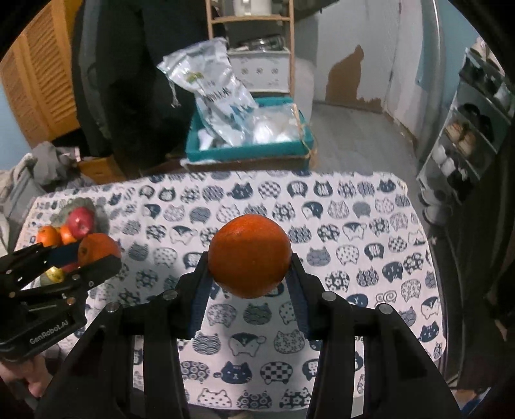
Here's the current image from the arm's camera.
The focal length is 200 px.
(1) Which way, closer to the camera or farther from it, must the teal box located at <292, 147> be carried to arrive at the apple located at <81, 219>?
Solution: closer
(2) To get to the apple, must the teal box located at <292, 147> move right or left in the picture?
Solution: left
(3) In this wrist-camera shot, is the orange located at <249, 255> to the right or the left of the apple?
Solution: right
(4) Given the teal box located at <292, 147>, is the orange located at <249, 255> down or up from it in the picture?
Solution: down
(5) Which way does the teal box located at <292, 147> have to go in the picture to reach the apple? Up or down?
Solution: down
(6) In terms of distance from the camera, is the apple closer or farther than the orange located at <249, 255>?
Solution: farther
